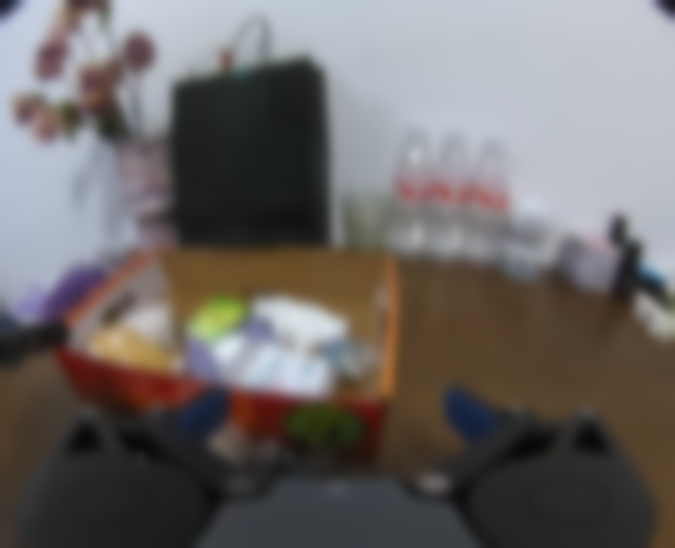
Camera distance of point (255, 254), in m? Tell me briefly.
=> 0.413 meters or so.
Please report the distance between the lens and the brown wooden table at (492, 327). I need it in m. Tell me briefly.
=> It's 0.377 meters away.
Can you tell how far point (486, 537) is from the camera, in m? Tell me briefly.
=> The camera is 0.035 meters from point (486, 537).
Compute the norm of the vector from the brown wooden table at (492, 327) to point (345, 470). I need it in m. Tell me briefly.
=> About 0.264 meters, straight-line.
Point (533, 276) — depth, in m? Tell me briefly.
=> It's roughly 0.502 meters from the lens.
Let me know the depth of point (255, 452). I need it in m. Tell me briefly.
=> 0.211 meters or so.
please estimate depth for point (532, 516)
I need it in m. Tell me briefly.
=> Roughly 0.037 meters.
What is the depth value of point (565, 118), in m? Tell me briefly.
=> About 0.435 meters from the camera.
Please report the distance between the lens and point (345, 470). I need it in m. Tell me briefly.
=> Estimated at 0.209 meters.
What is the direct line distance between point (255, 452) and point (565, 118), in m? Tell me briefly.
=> Best guess: 0.665 meters.
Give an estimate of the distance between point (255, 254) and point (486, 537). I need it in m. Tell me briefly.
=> Around 0.405 meters, point to point.
